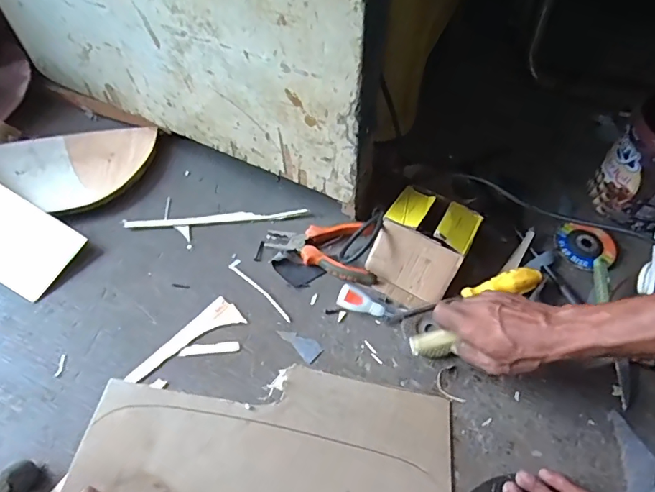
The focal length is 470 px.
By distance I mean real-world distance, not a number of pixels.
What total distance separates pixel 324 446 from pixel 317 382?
0.065 meters

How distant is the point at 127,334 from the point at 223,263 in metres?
0.151

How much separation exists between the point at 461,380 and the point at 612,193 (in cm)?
37.1

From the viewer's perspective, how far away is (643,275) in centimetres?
59.8

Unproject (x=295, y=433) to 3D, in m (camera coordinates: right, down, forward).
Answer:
(-0.033, 0.191, 0.482)

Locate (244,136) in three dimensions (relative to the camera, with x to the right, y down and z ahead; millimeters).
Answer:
(-113, -150, 645)

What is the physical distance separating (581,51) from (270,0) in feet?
2.995

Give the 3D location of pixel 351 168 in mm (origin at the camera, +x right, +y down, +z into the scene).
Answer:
(30, -96, 585)

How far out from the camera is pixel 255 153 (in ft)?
2.175

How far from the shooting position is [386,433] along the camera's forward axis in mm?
511

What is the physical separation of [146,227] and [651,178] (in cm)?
70.5

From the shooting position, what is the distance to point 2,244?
24.98 inches

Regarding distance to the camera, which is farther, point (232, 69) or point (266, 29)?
point (232, 69)

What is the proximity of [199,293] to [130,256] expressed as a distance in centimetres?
11.8

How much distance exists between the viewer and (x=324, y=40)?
463 mm

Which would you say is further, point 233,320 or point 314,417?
point 233,320

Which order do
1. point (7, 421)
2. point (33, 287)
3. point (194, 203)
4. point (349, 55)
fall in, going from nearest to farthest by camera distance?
1. point (349, 55)
2. point (7, 421)
3. point (33, 287)
4. point (194, 203)

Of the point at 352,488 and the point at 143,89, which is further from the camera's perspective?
the point at 143,89

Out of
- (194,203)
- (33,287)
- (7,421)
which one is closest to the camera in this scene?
(7,421)

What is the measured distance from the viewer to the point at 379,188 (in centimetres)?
73.4

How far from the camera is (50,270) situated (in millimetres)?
630

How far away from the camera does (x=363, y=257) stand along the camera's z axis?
0.661 m

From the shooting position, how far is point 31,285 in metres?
0.620
